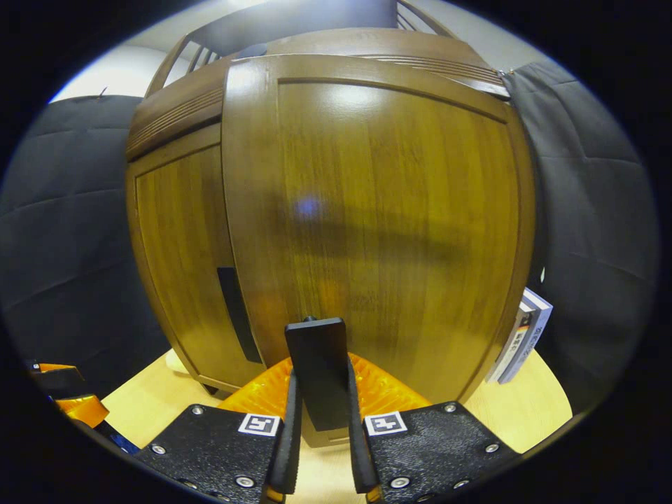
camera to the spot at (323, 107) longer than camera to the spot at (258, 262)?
no
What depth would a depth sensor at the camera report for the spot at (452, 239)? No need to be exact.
12 centimeters
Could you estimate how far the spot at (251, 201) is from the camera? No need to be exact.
13 centimeters
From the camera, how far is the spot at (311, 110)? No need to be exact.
11 centimeters
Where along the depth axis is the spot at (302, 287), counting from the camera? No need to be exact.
14 centimeters
